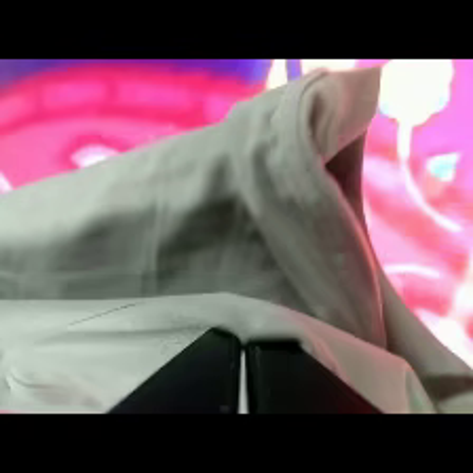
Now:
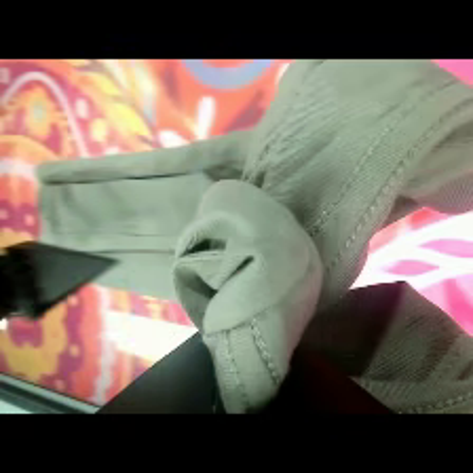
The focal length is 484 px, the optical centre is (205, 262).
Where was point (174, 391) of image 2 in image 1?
on the gripper
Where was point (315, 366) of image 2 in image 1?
on the gripper
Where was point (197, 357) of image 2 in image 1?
on the gripper
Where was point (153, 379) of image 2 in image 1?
on the gripper
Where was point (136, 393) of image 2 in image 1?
on the gripper
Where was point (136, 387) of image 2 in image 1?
on the gripper
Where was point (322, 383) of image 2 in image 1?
on the gripper
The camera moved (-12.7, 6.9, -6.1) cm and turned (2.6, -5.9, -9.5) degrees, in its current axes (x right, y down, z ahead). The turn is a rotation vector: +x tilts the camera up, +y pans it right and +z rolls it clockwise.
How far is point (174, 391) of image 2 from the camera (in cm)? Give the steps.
In image 1: it moves with the camera, so can't triangulate
Depth ≈ 10.5 cm
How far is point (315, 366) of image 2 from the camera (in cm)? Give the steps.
In image 1: it moves with the camera, so can't triangulate
Depth ≈ 12.0 cm
